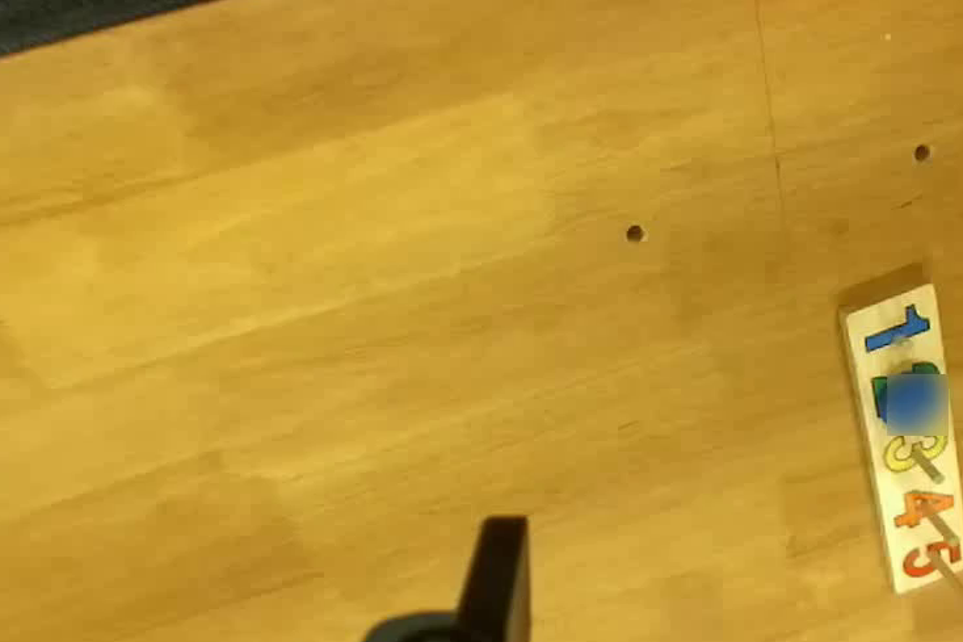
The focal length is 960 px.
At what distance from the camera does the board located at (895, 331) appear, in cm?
55.9 centimeters
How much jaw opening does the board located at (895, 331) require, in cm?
5.9 centimeters
